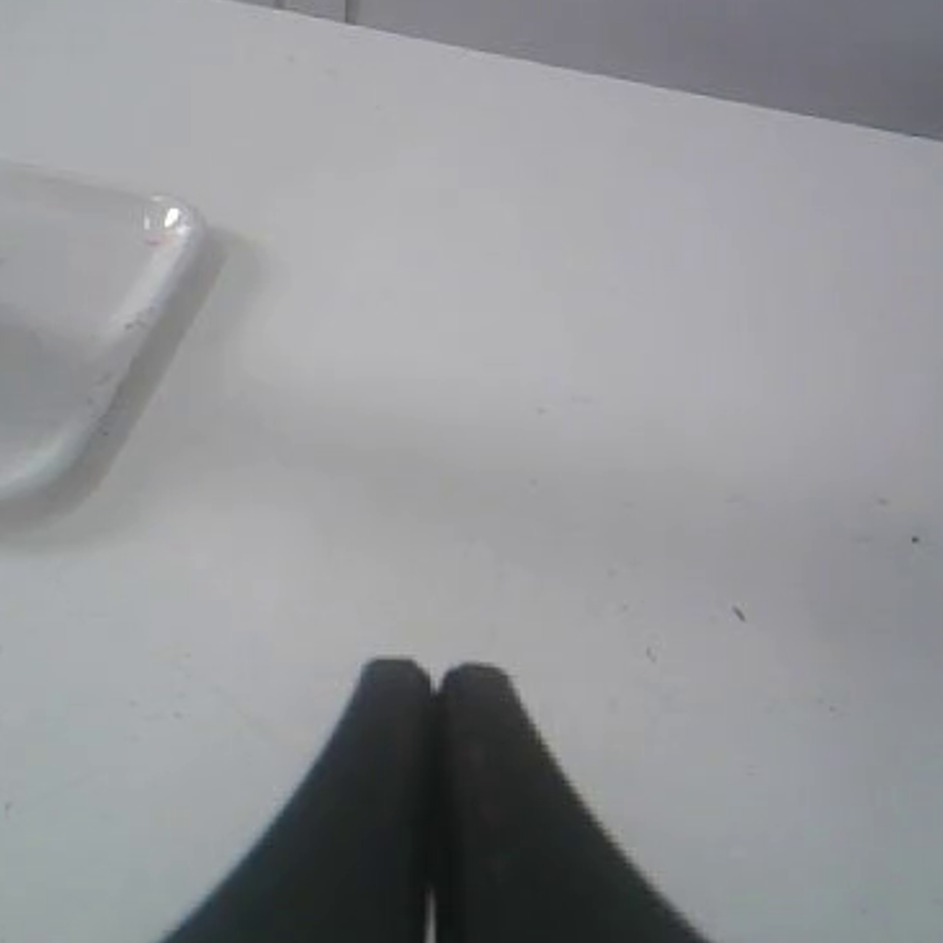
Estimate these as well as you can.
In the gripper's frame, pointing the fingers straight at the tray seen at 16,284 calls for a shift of 14.6 centimeters left and 4.3 centimeters down.
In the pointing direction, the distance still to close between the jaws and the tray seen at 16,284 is 34.7 centimeters.
